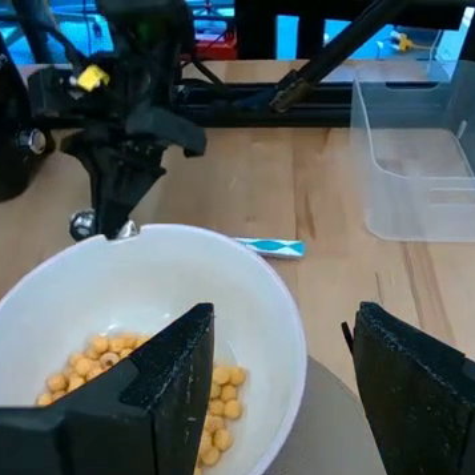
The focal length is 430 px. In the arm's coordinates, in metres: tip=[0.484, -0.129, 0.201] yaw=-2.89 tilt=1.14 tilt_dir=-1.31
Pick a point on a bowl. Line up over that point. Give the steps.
Bowl: pixel (121, 285)
Where the gripper would land: (269, 467)
Error right in the picture ≈ -0.096 m
Error up in the picture ≈ 0.129 m
Picture right, in the arm's axes = (cos(yaw), sin(yaw)) = (cos(-2.89), sin(-2.89)) = (-0.969, -0.249)
Picture up, in the arm's axes = (-sin(yaw), cos(yaw)) = (0.249, -0.969)
Move = error right · picture right + error up · picture up = -0.096 · (-0.969, -0.249) + 0.129 · (0.249, -0.969) = (0.125, -0.101) m
Target = tip + move = (0.484, -0.129) + (0.125, -0.101) = (0.609, -0.230) m
Distance to move = √(0.125² + (-0.101)²) = 0.161 m
Lined up before moving (within 0.02 m)? 0.161 ≥ 0.02, so no
